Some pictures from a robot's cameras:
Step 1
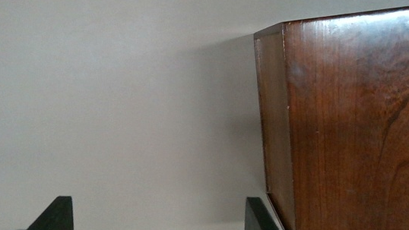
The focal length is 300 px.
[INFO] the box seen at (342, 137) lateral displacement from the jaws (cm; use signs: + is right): 23.4
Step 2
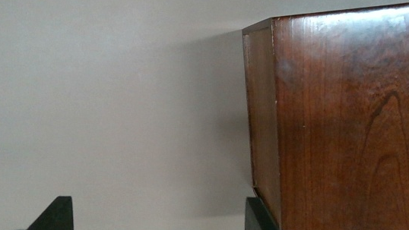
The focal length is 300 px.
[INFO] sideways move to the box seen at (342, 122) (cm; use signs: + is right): 23.8
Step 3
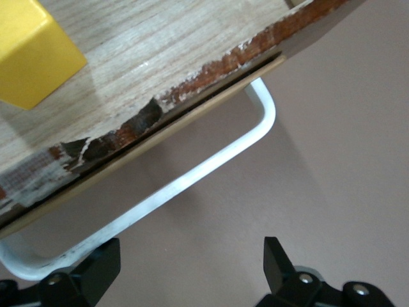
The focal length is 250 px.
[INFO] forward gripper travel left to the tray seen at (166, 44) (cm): 3.7
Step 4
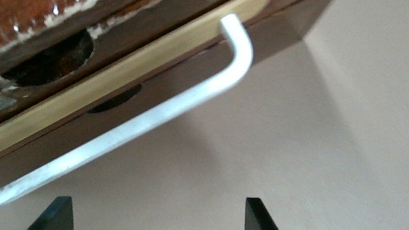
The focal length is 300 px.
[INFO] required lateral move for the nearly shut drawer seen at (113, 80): left
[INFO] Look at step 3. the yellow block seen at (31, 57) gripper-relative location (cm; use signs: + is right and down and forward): (-8.9, -12.0, -1.4)
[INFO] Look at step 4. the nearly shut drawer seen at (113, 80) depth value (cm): 15.0
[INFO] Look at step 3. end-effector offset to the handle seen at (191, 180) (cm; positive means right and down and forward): (0.2, -5.0, -1.5)
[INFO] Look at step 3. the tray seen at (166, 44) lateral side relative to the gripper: left
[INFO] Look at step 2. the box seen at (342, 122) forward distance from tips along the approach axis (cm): 24.2
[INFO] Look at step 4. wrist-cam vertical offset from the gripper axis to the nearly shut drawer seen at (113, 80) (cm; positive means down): -7.4
